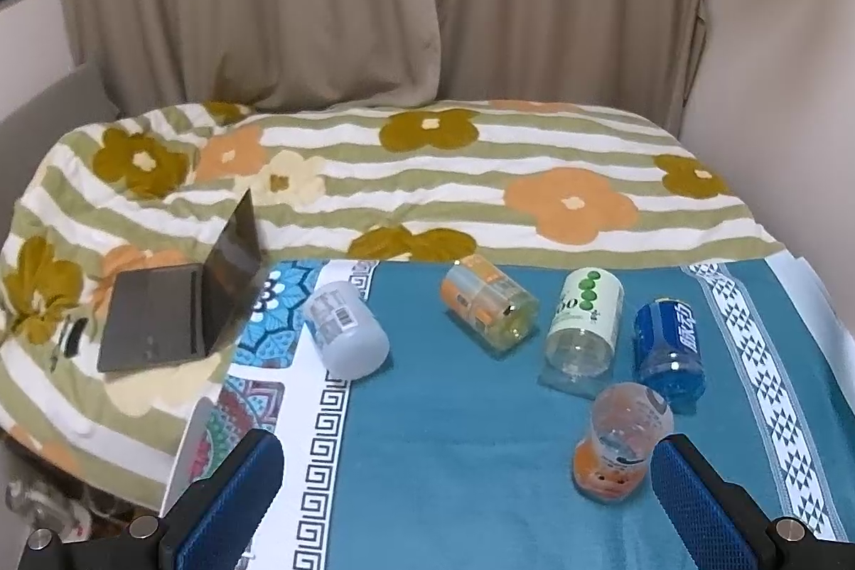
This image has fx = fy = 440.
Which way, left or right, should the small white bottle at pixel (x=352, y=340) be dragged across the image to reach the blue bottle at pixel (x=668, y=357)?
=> right
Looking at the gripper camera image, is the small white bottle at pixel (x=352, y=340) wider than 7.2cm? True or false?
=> false
